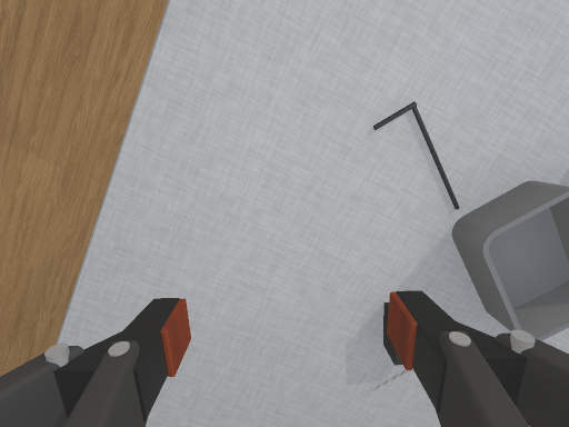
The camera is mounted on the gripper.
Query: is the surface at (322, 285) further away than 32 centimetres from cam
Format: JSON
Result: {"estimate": false}
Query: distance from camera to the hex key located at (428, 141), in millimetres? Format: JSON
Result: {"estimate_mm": 191}
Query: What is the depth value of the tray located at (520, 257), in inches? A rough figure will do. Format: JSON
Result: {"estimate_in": 9}
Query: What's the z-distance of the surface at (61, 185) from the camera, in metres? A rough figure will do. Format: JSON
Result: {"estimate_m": 0.81}
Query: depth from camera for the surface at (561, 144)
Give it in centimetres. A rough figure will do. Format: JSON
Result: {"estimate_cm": 20}
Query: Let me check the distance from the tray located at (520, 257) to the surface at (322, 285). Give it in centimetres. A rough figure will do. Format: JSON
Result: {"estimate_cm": 15}
